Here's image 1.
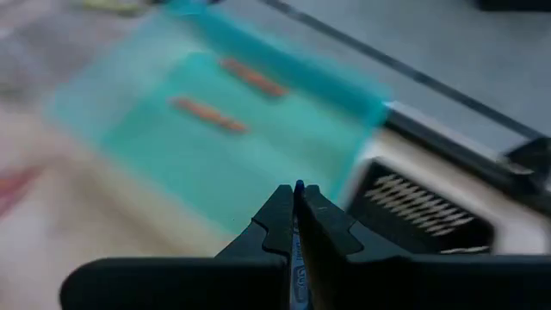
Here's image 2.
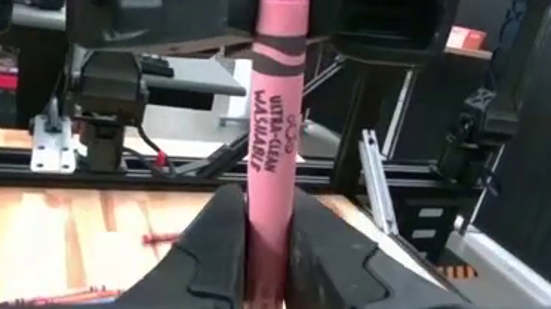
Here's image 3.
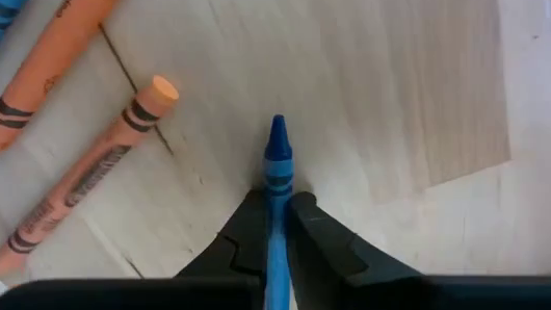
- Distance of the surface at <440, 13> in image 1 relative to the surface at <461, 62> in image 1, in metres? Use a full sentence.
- The 3D distance between the surface at <461, 62> in image 1 and the surface at <440, 13> in image 1 comes to 0.42 meters.
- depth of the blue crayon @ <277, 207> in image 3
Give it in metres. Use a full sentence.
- Along the camera's viewing axis, the blue crayon @ <277, 207> in image 3 is 0.09 meters out.
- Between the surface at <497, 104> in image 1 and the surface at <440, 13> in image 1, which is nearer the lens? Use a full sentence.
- Depth-wise, of the surface at <440, 13> in image 1 and the surface at <497, 104> in image 1, the nearer is the surface at <497, 104> in image 1.
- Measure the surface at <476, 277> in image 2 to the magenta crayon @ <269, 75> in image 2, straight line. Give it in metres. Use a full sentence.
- Taking depth into account, the surface at <476, 277> in image 2 and the magenta crayon @ <269, 75> in image 2 are 2.58 meters apart.
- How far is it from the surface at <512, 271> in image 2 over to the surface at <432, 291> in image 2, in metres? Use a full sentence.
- The 3D distance between the surface at <512, 271> in image 2 and the surface at <432, 291> in image 2 comes to 2.71 meters.
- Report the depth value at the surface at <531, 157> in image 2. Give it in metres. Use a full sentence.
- Relative to the camera, the surface at <531, 157> in image 2 sits at a depth of 2.45 meters.
